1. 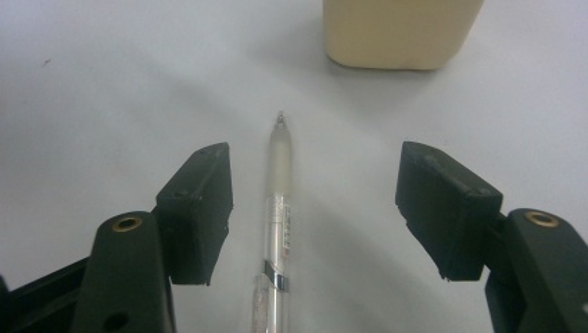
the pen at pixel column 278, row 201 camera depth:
5.5 inches
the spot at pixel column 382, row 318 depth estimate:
4.7 inches
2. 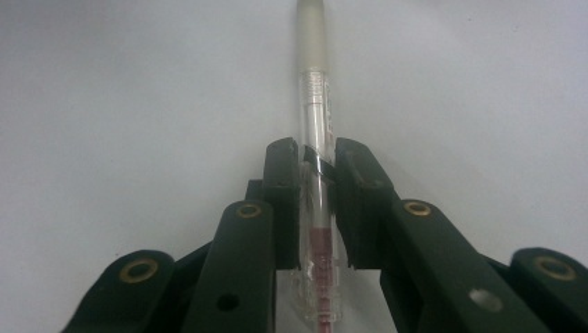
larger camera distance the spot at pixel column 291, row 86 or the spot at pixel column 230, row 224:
the spot at pixel column 291, row 86
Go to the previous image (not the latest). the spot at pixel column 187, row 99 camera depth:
7.5 inches
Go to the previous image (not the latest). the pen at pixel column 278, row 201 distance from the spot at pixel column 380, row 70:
4.4 inches
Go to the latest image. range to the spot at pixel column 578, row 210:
4.2 inches
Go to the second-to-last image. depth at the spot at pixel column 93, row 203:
6.1 inches
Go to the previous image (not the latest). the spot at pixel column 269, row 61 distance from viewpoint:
8.0 inches
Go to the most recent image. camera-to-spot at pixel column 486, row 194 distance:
4.3 inches
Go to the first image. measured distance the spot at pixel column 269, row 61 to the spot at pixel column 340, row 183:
4.1 inches
